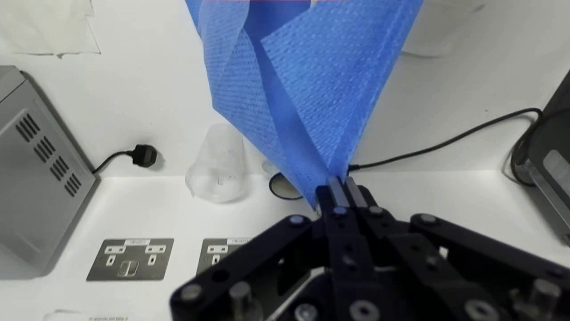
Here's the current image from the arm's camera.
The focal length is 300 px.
Q1. Depth of pixel x=140, y=230 from the viewer? [inches]
A1. 24.8 inches

Q2. Depth of pixel x=432, y=33 from the viewer? [inches]
A2. 18.8 inches

Q3. From where this photo was taken, how far away is pixel x=76, y=187? [inches]
A3. 25.3 inches

Q4. Tell me if pixel x=416, y=186 is farther away than pixel x=508, y=103.
A4. yes

Q5. How far away does pixel x=136, y=269 sit from the point where this was shot? [inches]
A5. 22.6 inches

Q6. How far does pixel x=526, y=242 lie from the point of view of this shot? [inches]
A6. 23.1 inches

